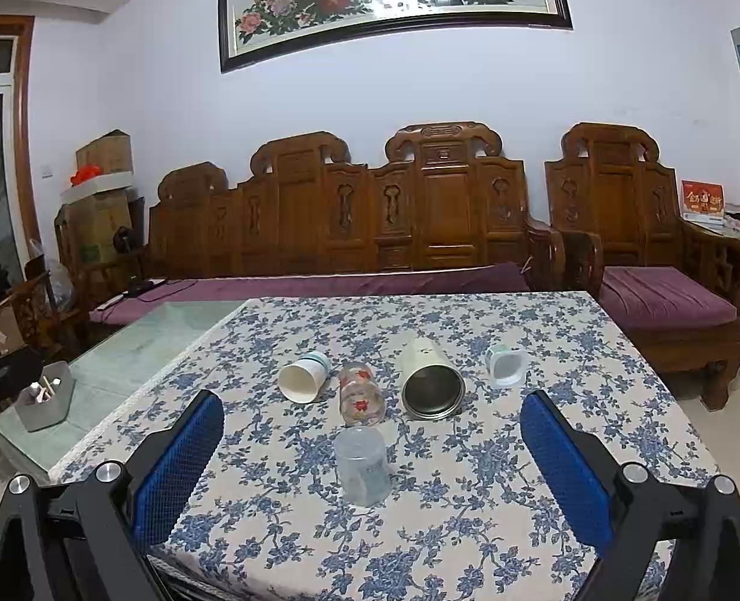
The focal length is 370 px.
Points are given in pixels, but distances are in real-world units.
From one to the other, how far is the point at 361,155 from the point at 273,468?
4.959 feet

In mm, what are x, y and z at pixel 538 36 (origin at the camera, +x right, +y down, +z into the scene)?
(782, -1217, 1240)

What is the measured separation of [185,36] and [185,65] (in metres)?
0.218

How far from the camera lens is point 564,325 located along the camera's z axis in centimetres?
73.3

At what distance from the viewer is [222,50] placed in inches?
62.25

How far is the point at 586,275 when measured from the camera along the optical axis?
39.70 inches

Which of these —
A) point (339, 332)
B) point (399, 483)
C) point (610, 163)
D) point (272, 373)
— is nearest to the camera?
point (399, 483)

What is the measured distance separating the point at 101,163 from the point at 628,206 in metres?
2.940

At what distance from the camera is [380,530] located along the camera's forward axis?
34.2 centimetres

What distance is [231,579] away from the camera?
0.289 meters

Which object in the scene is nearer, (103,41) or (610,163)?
(610,163)

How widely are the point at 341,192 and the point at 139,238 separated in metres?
1.458

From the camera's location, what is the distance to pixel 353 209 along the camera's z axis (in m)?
1.666

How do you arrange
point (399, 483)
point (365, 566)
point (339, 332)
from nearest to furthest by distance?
point (365, 566), point (399, 483), point (339, 332)

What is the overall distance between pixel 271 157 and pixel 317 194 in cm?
33.2

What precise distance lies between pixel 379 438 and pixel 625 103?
5.974 ft

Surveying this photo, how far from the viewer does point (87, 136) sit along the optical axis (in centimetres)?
191.0

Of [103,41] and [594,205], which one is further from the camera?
[103,41]

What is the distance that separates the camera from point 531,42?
1262mm

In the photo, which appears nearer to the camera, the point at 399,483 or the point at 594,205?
the point at 399,483

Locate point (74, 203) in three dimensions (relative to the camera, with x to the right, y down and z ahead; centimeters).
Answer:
(-179.4, -57.9, 163.5)

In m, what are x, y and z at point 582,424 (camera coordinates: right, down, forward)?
(0.303, 0.179, 0.439)

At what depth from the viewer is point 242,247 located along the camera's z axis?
1836 millimetres
